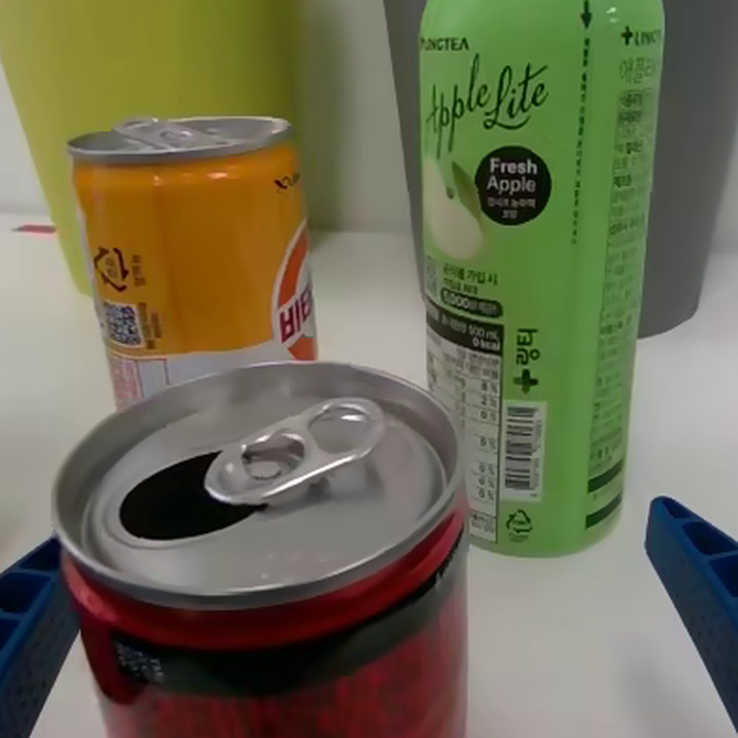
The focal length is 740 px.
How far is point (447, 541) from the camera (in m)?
0.087
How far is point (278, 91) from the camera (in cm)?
43.8
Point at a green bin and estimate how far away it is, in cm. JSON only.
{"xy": [139, 49], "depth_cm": 38.2}
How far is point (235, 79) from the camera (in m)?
0.409
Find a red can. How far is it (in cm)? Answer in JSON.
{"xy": [269, 630], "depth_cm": 7.5}
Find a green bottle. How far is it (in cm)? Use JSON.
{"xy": [534, 199], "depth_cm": 18.2}
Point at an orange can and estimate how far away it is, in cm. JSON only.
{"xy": [192, 258], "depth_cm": 15.7}
